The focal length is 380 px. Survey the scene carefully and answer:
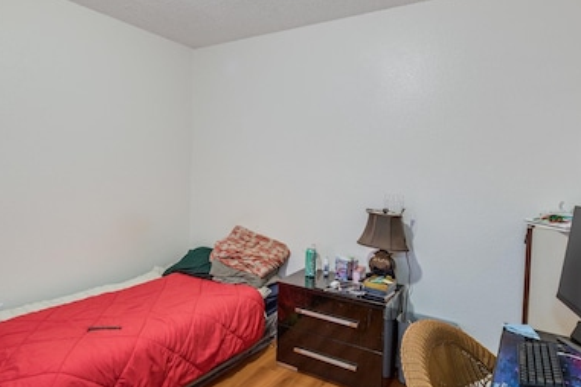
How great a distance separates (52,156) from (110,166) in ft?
1.53

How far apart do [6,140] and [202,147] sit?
168 centimetres

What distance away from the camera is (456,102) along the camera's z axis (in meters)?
2.60

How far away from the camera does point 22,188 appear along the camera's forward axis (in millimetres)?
2410

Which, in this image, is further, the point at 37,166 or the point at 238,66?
the point at 238,66

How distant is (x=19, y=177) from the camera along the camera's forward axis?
239 cm

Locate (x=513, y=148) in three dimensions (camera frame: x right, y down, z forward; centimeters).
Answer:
(135, -28, 248)

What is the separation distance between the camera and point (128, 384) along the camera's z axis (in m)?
1.86

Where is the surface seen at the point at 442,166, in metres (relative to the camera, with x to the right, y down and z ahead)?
(1.01, -0.18, 2.67)

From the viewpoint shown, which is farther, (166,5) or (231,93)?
(231,93)

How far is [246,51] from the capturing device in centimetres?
340

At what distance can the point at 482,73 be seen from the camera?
2.53 metres

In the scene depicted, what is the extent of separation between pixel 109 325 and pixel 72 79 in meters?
1.77

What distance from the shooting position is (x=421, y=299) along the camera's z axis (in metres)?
2.77

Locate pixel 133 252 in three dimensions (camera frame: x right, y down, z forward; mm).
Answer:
(-1373, 504, 3208)

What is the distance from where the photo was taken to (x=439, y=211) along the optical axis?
8.83ft

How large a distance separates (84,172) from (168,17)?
138cm

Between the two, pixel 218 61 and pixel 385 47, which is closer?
pixel 385 47

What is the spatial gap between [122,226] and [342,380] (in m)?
2.05

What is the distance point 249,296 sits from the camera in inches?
108

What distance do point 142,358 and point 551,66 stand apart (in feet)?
9.32
